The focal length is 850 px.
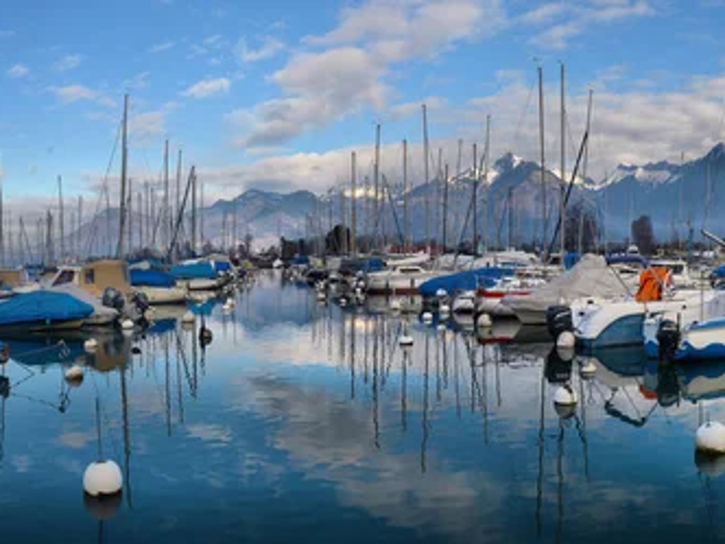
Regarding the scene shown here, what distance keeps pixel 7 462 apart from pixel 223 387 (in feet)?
27.7

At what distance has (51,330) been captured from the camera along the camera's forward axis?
1619 inches

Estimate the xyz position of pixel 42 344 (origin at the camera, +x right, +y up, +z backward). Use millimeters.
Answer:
(-13687, -3094, -37250)

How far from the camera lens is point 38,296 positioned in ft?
134

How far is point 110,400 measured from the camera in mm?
22791

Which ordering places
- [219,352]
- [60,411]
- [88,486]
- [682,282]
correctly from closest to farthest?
[88,486]
[60,411]
[219,352]
[682,282]

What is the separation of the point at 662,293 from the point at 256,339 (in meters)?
17.3

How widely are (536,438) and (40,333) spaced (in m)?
30.1

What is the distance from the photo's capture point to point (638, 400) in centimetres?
2175

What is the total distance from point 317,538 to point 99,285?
41.9 m

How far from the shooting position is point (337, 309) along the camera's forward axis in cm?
5458

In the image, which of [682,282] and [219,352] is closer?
[219,352]

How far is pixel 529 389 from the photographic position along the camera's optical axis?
2329 cm

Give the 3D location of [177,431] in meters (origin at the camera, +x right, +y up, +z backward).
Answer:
(-3.99, -3.46, -18.69)

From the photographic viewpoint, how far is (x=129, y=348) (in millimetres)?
34497

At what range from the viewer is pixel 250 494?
13816 mm

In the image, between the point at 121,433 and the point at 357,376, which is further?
the point at 357,376

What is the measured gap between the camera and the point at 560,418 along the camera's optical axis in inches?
765

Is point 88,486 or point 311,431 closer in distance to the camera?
point 88,486

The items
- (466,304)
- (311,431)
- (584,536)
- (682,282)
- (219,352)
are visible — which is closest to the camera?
(584,536)

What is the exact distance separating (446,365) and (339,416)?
8.74 m

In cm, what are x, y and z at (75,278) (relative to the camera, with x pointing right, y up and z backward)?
(-1702, -39, -5152)

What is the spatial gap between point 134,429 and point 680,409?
12.9m
